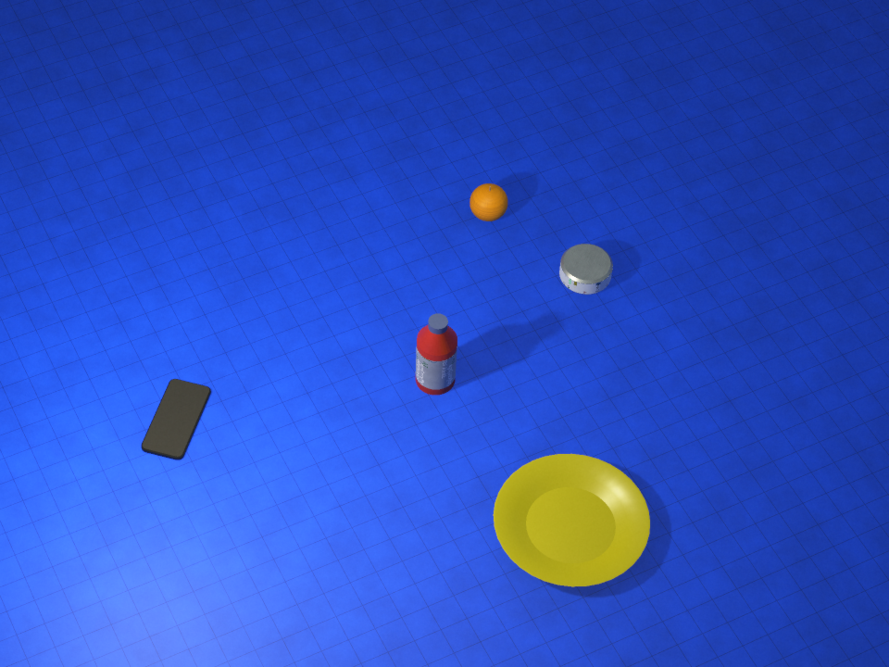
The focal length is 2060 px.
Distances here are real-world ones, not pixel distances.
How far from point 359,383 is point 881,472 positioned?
815 millimetres

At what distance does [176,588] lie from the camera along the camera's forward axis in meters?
2.99

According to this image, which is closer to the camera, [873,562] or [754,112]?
[873,562]

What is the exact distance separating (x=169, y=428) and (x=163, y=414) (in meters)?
0.03

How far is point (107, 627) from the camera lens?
115.87 inches

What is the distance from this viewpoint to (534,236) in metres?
3.42

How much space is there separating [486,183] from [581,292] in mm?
248

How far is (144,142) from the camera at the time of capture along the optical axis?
3.52 metres

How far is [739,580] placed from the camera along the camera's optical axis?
3026mm

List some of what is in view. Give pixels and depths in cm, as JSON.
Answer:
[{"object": "can", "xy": [585, 269], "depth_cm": 333.4}, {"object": "plate", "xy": [571, 520], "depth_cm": 307.6}]

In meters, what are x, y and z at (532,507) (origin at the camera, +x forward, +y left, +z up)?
(3.087, -0.131, -0.260)

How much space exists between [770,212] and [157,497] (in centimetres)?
114.3

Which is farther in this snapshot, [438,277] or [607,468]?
[438,277]

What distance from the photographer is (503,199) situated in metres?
3.40

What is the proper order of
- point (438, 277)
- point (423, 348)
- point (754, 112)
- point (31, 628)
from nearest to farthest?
point (31, 628), point (423, 348), point (438, 277), point (754, 112)

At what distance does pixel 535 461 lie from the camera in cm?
311.7

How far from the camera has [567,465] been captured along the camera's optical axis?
312.2 cm

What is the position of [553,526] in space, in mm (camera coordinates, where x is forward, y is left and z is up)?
(3068, -162, -287)
